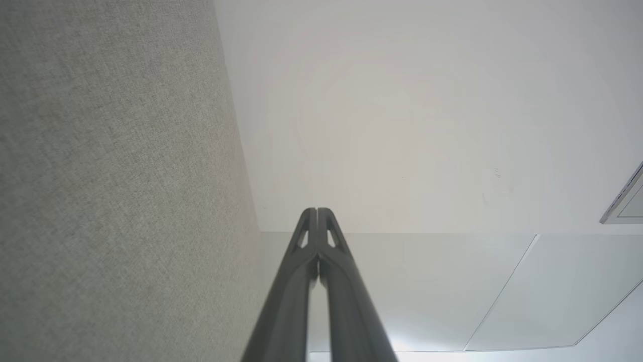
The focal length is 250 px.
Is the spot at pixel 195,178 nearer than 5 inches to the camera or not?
no
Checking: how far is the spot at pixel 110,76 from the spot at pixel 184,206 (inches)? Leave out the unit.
5
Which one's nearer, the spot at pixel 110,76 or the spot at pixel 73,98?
spot at pixel 73,98
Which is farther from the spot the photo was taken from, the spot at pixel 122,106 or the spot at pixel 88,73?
spot at pixel 122,106
